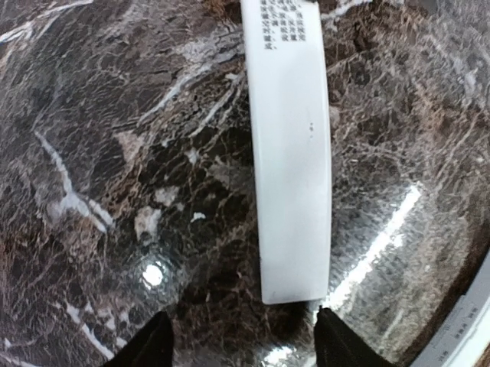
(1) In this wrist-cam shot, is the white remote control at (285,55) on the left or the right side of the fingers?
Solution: right
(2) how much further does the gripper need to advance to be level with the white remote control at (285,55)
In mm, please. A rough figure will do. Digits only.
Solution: 32
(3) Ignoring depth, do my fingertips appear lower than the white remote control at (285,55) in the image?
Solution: yes
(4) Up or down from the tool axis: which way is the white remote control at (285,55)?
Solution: up
